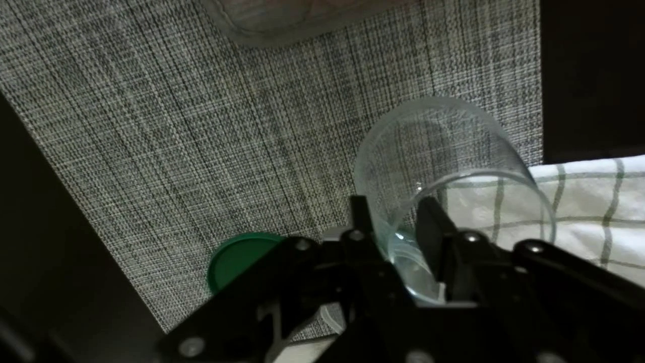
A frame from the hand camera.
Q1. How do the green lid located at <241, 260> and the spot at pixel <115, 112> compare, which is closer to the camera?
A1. the spot at pixel <115, 112>

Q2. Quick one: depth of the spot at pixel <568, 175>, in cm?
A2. 25.4 centimetres

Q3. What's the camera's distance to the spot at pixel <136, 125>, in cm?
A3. 24.7 centimetres

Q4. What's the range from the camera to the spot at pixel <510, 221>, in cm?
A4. 27.1 centimetres

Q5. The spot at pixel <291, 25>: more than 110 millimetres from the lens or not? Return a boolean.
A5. true

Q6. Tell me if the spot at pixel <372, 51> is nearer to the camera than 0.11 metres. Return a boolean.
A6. false

